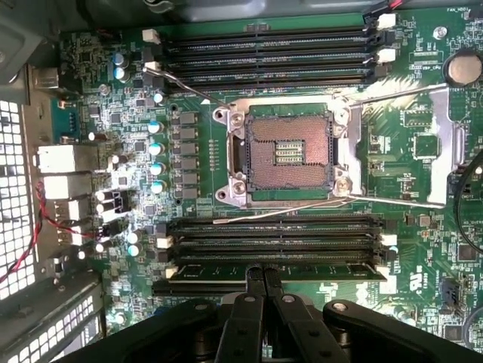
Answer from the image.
the empty processor socket physical width: 6 cm.
estimated depth of the empty processor socket: 20 cm.
real distance the ram at (317, 269) to the empty processor socket at (287, 151): 8 cm.
